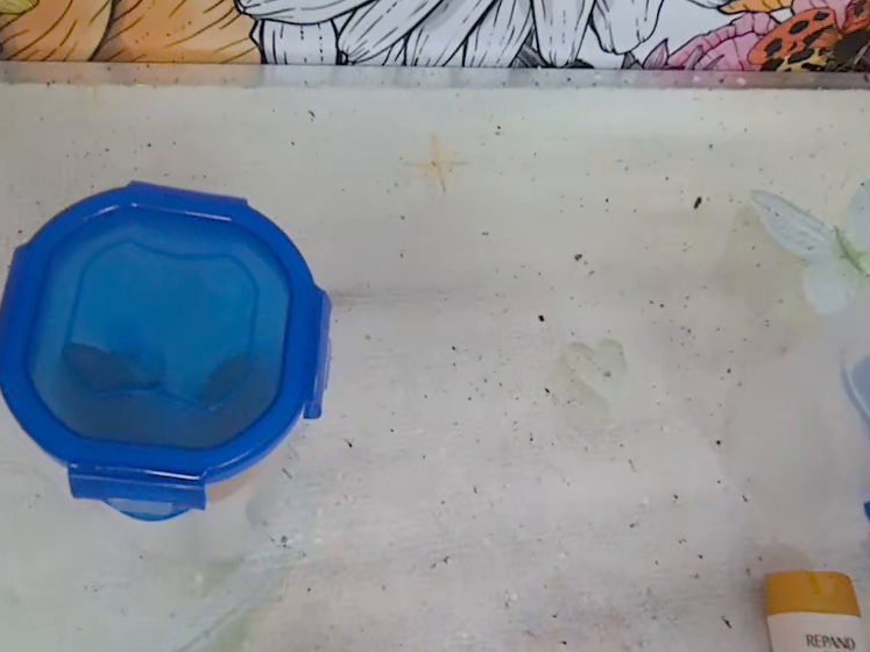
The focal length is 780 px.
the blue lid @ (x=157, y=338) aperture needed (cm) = 8
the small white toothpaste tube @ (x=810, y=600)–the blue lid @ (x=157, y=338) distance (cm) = 30
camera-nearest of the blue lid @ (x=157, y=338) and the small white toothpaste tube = blue lid
